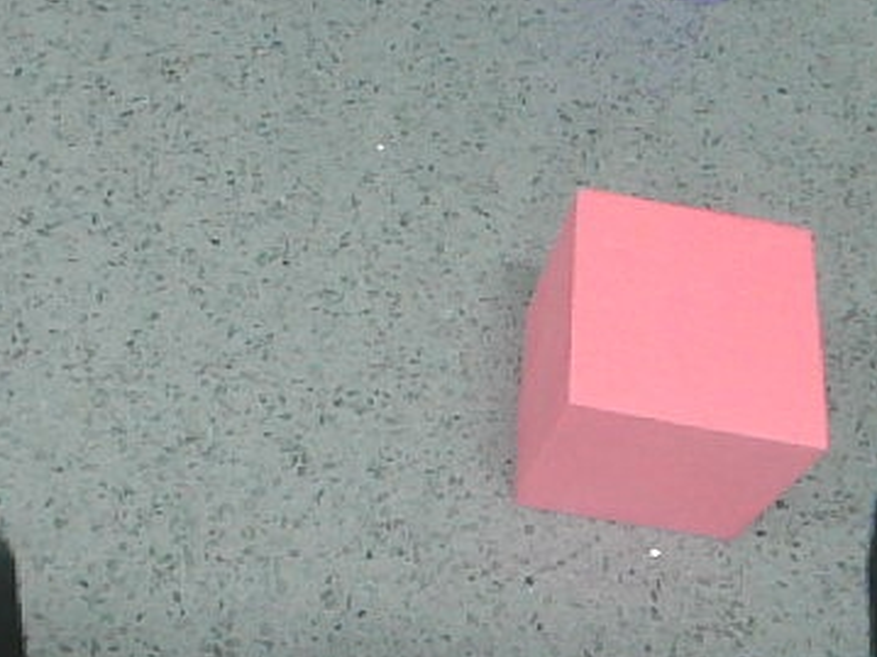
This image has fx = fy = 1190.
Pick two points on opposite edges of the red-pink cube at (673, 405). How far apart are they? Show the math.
Physical span ≈ 8.1 cm
Edges: (653, 526), (706, 211)
Span in pixels = √((706 - 653)² + (526 - 211)²) = 319 px
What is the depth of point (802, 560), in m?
0.314
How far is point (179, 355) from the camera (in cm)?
31.5
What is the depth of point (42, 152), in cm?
34.1
